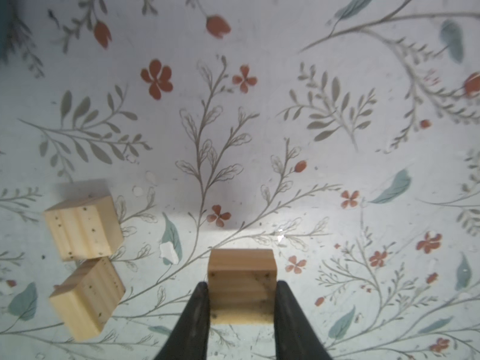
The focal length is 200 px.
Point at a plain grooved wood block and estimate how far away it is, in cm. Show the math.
Position in the image: (85, 299)
Edges: (73, 272), (106, 321)
Apparent size = √((106 - 73)² + (321 - 272)²) = 59 px
True size ≈ 3.3 cm
Distance = focal length · true size / apparent size = 200 · 3.3 / 59 = 11.2 cm
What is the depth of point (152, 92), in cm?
10.8
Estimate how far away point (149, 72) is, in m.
0.105
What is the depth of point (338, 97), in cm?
11.2
